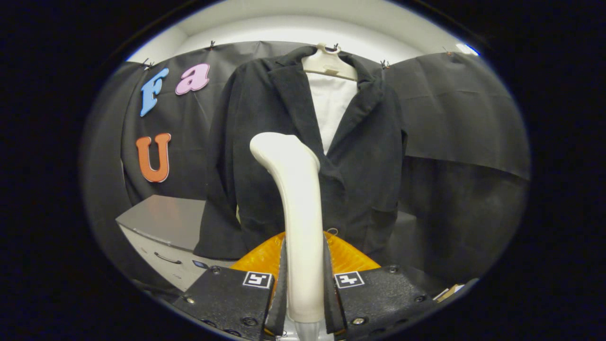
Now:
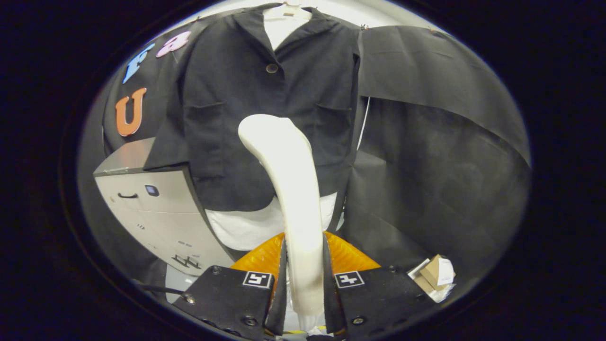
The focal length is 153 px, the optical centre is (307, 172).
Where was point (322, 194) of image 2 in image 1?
hidden
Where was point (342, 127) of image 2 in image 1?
[390, 217]
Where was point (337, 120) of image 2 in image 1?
[387, 212]
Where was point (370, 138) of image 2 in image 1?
[401, 195]
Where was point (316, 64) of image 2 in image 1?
[370, 155]
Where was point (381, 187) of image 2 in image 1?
[412, 240]
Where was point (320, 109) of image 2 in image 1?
[373, 206]
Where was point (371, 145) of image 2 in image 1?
[402, 201]
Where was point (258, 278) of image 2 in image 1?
on the gripper
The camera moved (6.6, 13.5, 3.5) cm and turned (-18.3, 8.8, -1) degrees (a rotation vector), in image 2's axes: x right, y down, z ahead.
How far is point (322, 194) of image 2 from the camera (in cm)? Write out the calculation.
Same point in image 1: hidden, so can't triangulate
Depth ~ 37.1 cm
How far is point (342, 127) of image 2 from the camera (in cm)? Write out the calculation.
Same point in image 1: (390, 217)
Lens distortion: too large to triangulate
Depth ~ 32.6 cm
